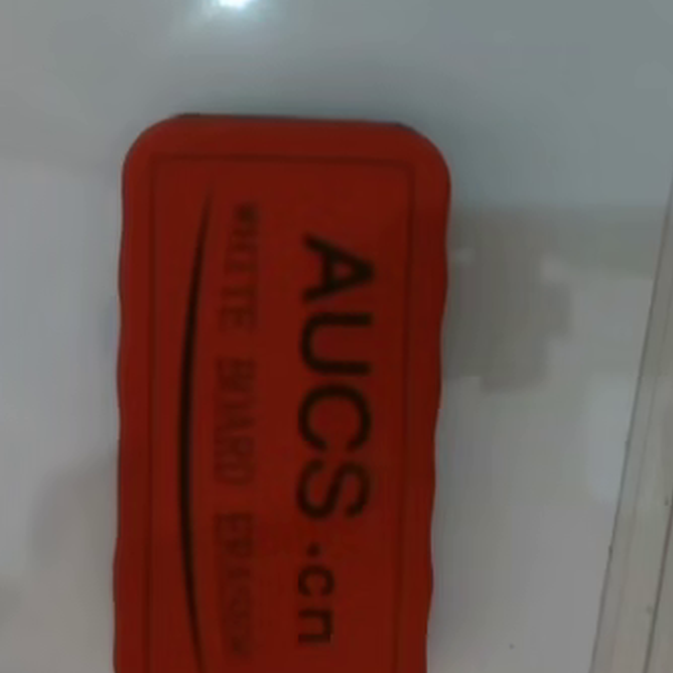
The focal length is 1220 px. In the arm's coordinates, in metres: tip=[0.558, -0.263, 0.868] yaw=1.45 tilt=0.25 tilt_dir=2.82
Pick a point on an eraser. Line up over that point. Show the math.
Eraser: pixel (279, 410)
Where the gripper would land: (334, 363)
Offset right in the image ≈ -0.009 m
Offset up in the image ≈ -0.008 m
Image right, in the arm's axes = (cos(yaw), sin(yaw)) = (cos(1.45), sin(1.45)) = (0.121, 0.993)
Image up, in the arm's axes = (-sin(yaw), cos(yaw)) = (-0.993, 0.121)
Move = offset right * image right + offset up * image up = -0.009 * (0.121, 0.993) + (-0.008) * (-0.993, 0.121) = (0.007, -0.010) m
Target = tip + move = (0.558, -0.263) + (0.007, -0.010) = (0.565, -0.273) m
Length of the move = sqrt(0.007^2 + (-0.010)^2) = 0.012 m
Lined up before moving (within 0.02 m)? 0.012 < 0.02, so yes
